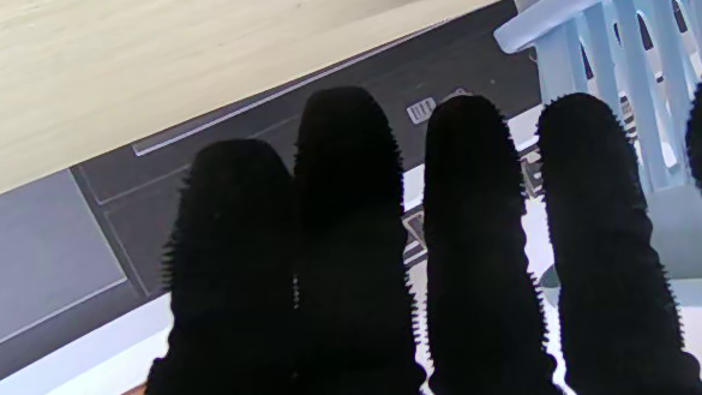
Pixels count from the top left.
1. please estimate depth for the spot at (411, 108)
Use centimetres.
roughly 57.0cm
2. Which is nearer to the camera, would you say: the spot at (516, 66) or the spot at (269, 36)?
the spot at (269, 36)
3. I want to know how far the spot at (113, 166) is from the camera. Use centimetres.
roughly 53.5cm
